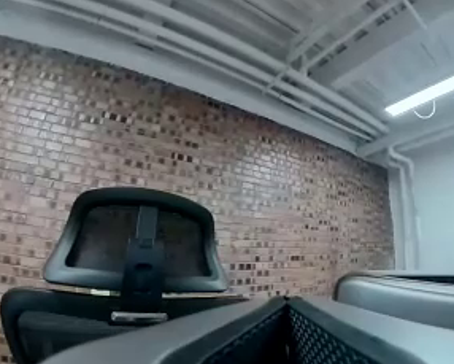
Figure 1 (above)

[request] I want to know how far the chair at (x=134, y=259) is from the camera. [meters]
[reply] 0.37m
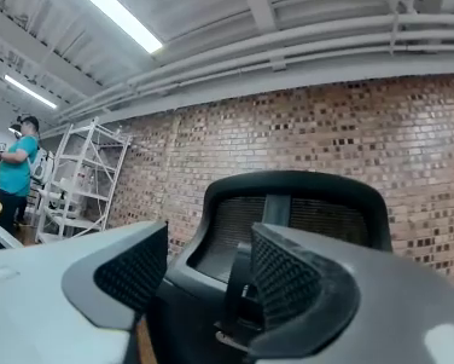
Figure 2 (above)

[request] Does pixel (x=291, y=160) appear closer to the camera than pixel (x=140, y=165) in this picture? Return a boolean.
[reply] true
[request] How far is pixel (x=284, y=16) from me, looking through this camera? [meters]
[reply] 1.26m
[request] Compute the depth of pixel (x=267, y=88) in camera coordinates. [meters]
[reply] 1.68m
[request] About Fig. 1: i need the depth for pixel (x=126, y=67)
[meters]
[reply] 1.77m
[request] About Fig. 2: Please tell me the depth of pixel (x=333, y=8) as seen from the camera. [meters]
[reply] 1.09m
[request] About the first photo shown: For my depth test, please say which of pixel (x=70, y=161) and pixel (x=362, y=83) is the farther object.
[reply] pixel (x=362, y=83)
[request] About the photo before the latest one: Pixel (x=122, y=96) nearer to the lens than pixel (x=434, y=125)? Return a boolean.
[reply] true
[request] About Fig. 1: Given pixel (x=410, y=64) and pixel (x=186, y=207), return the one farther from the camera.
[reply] pixel (x=410, y=64)
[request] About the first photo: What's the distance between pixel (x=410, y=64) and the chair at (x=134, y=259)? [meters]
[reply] 2.81m
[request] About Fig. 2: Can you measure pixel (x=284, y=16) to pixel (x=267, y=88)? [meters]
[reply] 0.76m
